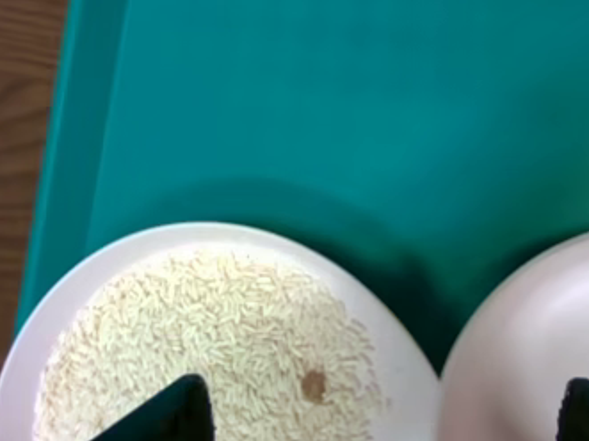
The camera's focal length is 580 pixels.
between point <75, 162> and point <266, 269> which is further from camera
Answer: Of point <75, 162> and point <266, 269>, the one with the larger depth is point <75, 162>.
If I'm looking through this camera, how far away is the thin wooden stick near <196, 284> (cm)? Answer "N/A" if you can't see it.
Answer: N/A
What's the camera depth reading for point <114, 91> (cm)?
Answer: The z-distance from the camera to point <114, 91> is 24.8 centimetres.
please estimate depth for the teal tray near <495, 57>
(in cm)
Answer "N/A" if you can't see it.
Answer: The depth of the teal tray near <495, 57> is 19.1 centimetres.
